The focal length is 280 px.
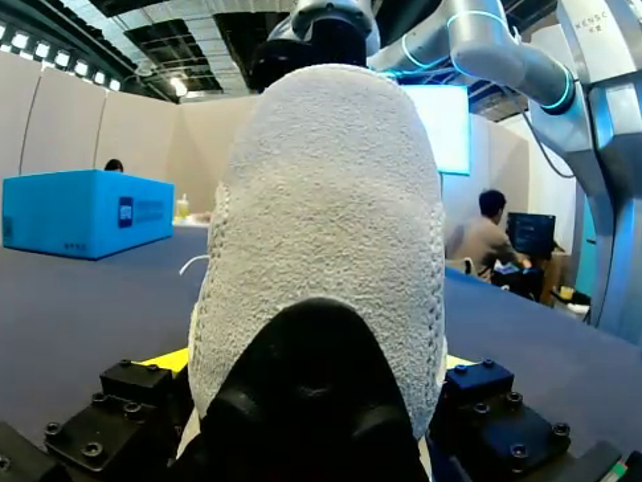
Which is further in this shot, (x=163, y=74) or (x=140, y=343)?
(x=163, y=74)

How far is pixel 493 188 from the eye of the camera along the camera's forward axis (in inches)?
87.95

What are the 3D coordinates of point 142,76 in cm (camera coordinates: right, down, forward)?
(-396.7, -374.0, 453.4)

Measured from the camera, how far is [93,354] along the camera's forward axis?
0.118 meters

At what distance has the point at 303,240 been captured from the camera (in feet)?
0.226

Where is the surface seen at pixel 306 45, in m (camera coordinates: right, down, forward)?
(-0.012, -0.187, 0.221)

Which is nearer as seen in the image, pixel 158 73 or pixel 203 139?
pixel 203 139

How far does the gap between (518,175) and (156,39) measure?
635.4 cm

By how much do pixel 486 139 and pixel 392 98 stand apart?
2.754m

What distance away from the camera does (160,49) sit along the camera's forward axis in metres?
4.056

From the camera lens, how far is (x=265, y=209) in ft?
0.236

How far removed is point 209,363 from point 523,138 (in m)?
3.476

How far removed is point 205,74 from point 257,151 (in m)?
6.802

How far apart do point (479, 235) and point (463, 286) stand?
1.643 m

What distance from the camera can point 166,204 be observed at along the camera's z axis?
619 mm

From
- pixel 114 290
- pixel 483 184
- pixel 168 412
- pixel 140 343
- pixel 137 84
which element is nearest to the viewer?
pixel 168 412

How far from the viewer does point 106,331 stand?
150mm

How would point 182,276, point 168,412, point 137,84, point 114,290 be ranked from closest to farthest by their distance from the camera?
point 168,412 < point 114,290 < point 182,276 < point 137,84

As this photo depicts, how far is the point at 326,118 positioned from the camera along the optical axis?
77 mm

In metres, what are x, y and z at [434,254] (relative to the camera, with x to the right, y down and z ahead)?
(0.031, 0.004, 0.071)

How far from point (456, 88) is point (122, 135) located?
2774 mm

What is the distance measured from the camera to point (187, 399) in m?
0.074

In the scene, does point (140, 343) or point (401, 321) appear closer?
point (401, 321)
